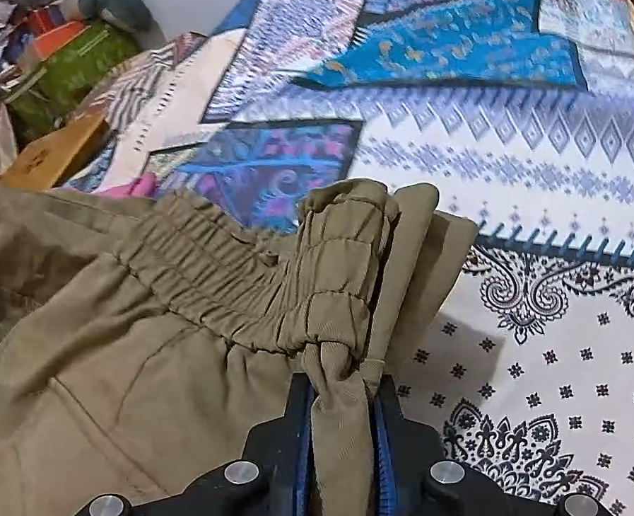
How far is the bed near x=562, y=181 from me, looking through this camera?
8.9 inches
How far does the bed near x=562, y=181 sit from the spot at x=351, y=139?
5.2 inches
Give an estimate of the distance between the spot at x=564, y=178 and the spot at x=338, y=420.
8.1 inches
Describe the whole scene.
A black gripper with blue-lined jaws is holding the gathered waistband of a khaki garment. The garment lies on a patterned, patchwork-style cover in white, blue and black. Assorted colourful items are piled up in the top left corner.
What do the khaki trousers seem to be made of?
Woven fabric, perhaps cotton
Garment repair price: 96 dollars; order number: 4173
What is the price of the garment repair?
96 dollars
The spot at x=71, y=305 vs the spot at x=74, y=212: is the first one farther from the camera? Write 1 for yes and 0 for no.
0
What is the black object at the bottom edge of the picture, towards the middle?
It is a gripper with two jaws.
